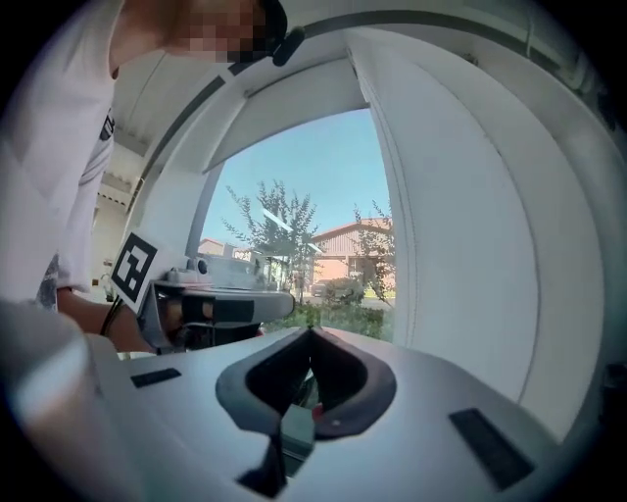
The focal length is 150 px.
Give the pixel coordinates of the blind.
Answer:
[460, 225]

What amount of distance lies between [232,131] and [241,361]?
0.900 metres

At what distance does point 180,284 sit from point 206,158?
773 mm

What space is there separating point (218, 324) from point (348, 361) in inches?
4.10

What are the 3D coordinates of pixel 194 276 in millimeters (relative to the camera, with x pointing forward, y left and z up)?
(127, 122, -23)

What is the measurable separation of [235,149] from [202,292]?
625mm

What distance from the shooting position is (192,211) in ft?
1.700

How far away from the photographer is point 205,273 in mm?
148

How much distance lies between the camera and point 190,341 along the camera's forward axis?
4.10 inches

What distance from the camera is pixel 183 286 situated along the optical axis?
105mm

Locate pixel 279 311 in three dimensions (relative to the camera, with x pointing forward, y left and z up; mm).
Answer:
(137, 33, -57)

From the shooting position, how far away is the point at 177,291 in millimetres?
99

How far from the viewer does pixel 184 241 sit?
490mm

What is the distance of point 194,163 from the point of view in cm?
50.2

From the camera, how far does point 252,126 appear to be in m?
0.489
